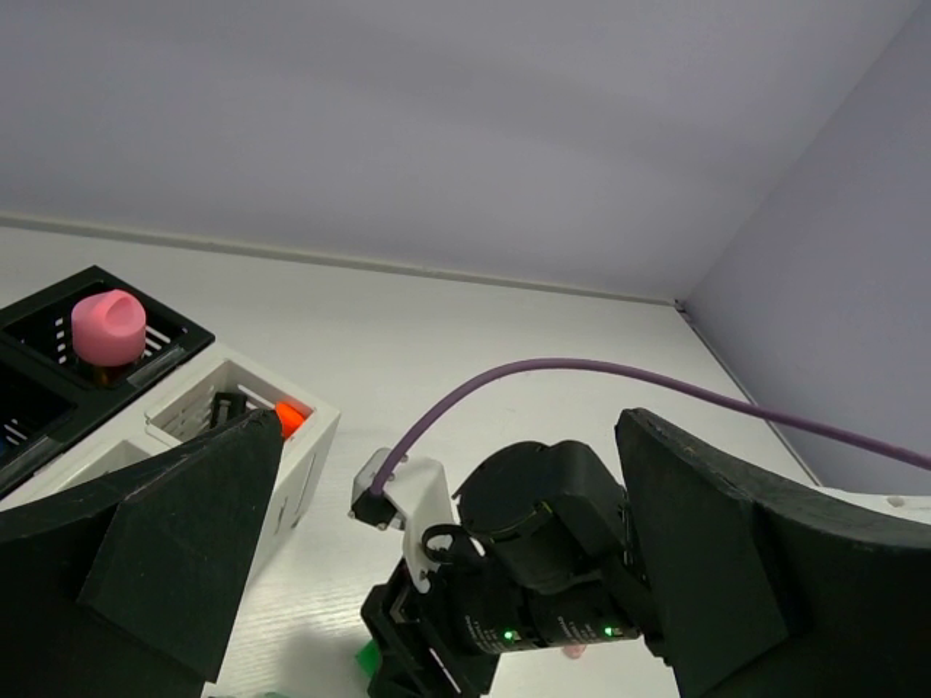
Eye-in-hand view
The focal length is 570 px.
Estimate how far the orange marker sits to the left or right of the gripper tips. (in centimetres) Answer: left 11.4 cm
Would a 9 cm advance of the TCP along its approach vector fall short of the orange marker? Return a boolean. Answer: true
